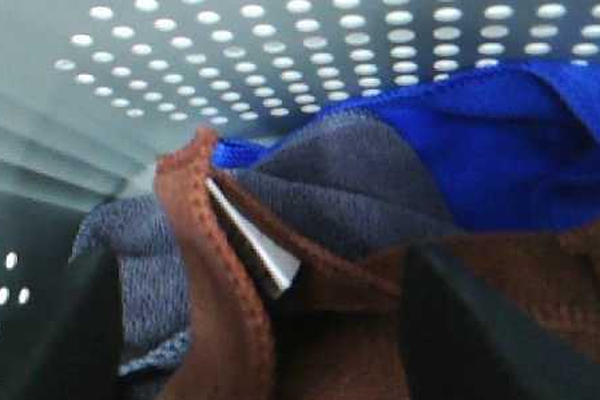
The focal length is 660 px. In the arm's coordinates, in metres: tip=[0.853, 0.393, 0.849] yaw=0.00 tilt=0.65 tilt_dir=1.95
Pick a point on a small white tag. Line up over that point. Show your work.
Small white tag: pixel (258, 248)
Going straight down, the gripper lands at: (268, 293)
Offset right in the picture ≈ -0.002 m
Offset up in the picture ≈ 0.008 m
Picture right, in the arm's axes = (cos(yaw), sin(yaw)) = (cos(0.00), sin(0.00)) = (1.000, 0.000)
Picture up, in the arm's axes = (-sin(yaw), cos(yaw)) = (0.000, 1.000)
Move = offset right × picture right + offset up × picture up = -0.002 × (1.000, 0.000) + 0.008 × (0.000, 1.000) = (-0.002, 0.008) m
Goal = tip + move = (0.853, 0.393) + (-0.002, 0.008) = (0.851, 0.401) m
Length of the move = √((-0.002)² + 0.008²) = 0.008 m
Lined up already (within 0.02 m)? 0.008 < 0.02, so yes
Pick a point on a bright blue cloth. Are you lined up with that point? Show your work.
Bright blue cloth: pixel (528, 130)
Going straight down, the gripper lands at: (268, 293)
Offset right in the picture ≈ 0.058 m
Offset up in the picture ≈ 0.042 m
Picture right, in the arm's axes = (cos(yaw), sin(yaw)) = (cos(0.00), sin(0.00)) = (1.000, 0.000)
Picture up, in the arm's axes = (-sin(yaw), cos(yaw)) = (0.000, 1.000)
Move = offset right × picture right + offset up × picture up = 0.058 × (1.000, 0.000) + 0.042 × (0.000, 1.000) = (0.058, 0.042) m
Goal = tip + move = (0.853, 0.393) + (0.058, 0.042) = (0.911, 0.435) m
Length of the move = √(0.058² + 0.042²) = 0.072 m
Lined up (within 0.02 m)? 0.072 ≥ 0.02, so no
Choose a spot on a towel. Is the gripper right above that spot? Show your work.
Towel: pixel (222, 365)
Going straight down, the gripper lands at: (268, 293)
Offset right in the picture ≈ -0.010 m
Offset up in the picture ≈ -0.014 m
Picture right, in the arm's axes = (cos(yaw), sin(yaw)) = (cos(0.00), sin(0.00)) = (1.000, 0.000)
Picture up, in the arm's axes = (-sin(yaw), cos(yaw)) = (0.000, 1.000)
Move = offset right × picture right + offset up × picture up = -0.010 × (1.000, 0.000) + (-0.014) × (0.000, 1.000) = (-0.010, -0.014) m
Goal = tip + move = (0.853, 0.393) + (-0.010, -0.014) = (0.843, 0.379) m
Length of the move = √((-0.010)² + (-0.014)²) = 0.017 m
Lined up (within 0.02 m)? 0.017 < 0.02, so yes
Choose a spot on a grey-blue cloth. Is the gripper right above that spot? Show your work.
Grey-blue cloth: pixel (348, 182)
Going straight down, the gripper lands at: (268, 293)
Offset right in the picture ≈ 0.010 m
Offset up in the picture ≈ 0.029 m
Picture right, in the arm's axes = (cos(yaw), sin(yaw)) = (cos(0.00), sin(0.00)) = (1.000, 0.000)
Picture up, in the arm's axes = (-sin(yaw), cos(yaw)) = (0.000, 1.000)
Move = offset right × picture right + offset up × picture up = 0.010 × (1.000, 0.000) + 0.029 × (0.000, 1.000) = (0.010, 0.029) m
Goal = tip + move = (0.853, 0.393) + (0.010, 0.029) = (0.863, 0.422) m
Length of the move = √(0.010² + 0.029²) = 0.031 m
Lined up (within 0.02 m)? 0.031 ≥ 0.02, so no
